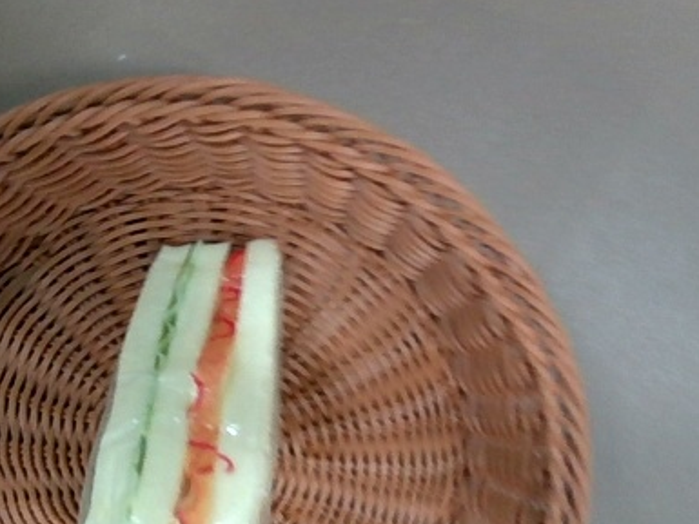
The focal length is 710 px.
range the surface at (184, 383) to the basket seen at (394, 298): 0.097 meters.
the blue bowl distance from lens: Not in view.
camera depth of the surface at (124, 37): 0.289 meters.
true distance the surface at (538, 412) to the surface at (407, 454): 0.065 meters.
